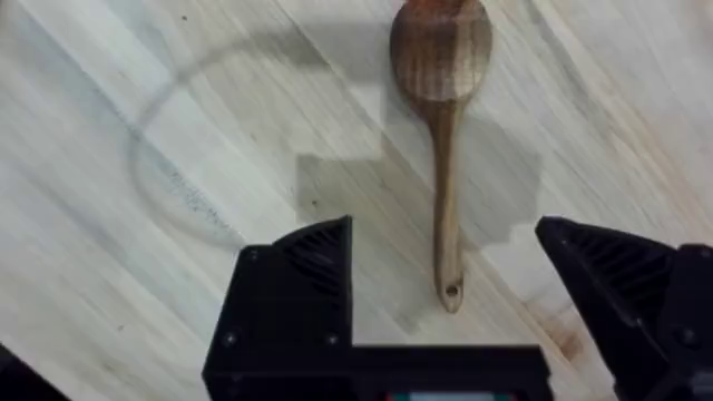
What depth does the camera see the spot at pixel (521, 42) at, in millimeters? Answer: The spot at pixel (521, 42) sits about 296 millimeters away.
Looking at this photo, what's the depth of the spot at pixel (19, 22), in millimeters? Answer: Roughly 287 millimeters from the viewpoint.
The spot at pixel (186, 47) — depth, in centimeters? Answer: Estimated at 29.2 centimeters.
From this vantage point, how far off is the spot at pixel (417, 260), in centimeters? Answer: Maybe 32.8 centimeters.
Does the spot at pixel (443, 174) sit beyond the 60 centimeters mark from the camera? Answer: No.
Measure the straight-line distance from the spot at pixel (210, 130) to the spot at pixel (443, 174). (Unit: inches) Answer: 7.1 inches or so.
